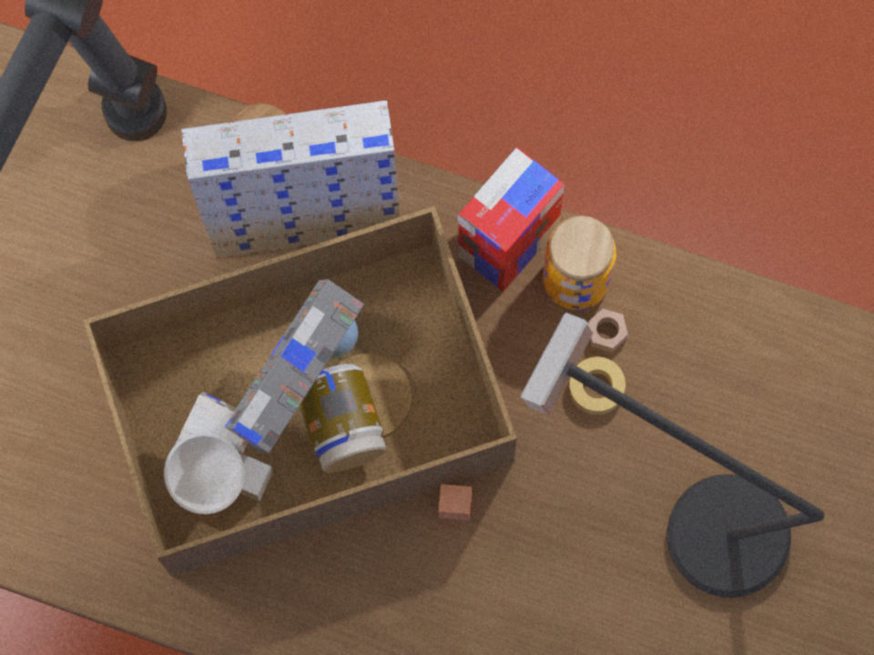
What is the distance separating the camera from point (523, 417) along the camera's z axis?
256.2 centimetres

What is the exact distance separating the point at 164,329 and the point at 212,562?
25.7 centimetres

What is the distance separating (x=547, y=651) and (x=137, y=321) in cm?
54.8

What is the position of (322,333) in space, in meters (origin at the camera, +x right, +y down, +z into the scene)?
(-0.116, 0.006, 2.456)

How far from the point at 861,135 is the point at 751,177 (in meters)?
0.17

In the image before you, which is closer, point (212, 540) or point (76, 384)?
point (212, 540)

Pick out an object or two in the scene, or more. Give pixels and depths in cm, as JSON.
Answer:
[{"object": "cube", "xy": [255, 478], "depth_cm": 251.1}, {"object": "jar", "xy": [342, 419], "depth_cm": 247.9}]

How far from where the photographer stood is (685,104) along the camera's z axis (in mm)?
3401

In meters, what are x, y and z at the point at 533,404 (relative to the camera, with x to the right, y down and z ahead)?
(0.088, 0.070, 2.198)

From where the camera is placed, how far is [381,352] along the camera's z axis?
2579 millimetres

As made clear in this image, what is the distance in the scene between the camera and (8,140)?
7.337 feet

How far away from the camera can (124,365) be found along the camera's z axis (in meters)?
2.58

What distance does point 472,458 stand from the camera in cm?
246.0

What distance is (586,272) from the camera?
2475 millimetres

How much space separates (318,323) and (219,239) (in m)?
0.17

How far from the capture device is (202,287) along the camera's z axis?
248.4 cm
